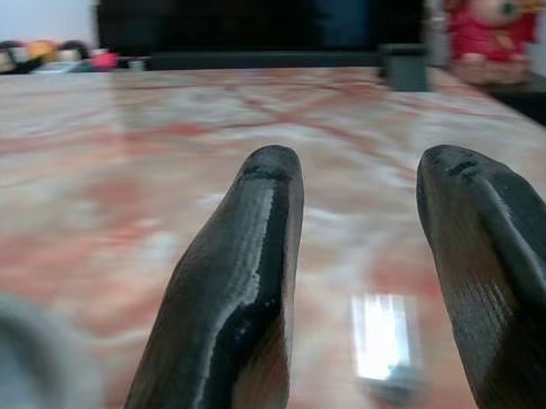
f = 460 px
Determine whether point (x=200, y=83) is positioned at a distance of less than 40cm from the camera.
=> No.
